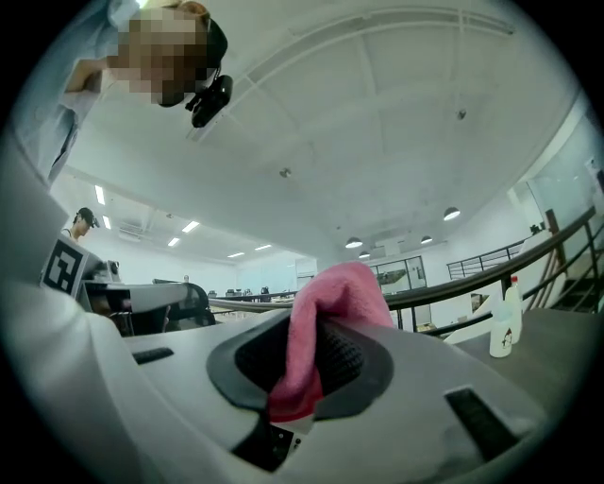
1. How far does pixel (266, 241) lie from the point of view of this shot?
3.10 metres.
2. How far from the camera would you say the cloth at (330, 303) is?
0.09 metres.
